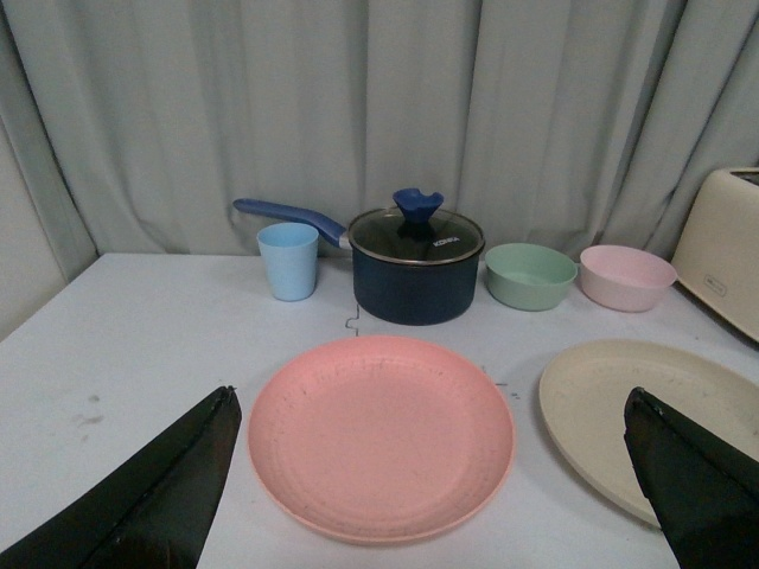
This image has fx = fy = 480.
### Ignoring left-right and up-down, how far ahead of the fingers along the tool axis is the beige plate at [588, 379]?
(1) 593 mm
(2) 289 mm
(2)

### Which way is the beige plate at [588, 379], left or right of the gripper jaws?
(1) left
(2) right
(2)

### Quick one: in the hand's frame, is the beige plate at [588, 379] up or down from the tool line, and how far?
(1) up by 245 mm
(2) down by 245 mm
(2)

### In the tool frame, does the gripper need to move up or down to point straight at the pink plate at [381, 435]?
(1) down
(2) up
(1)

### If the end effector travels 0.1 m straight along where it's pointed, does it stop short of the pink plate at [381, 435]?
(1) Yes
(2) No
(1)

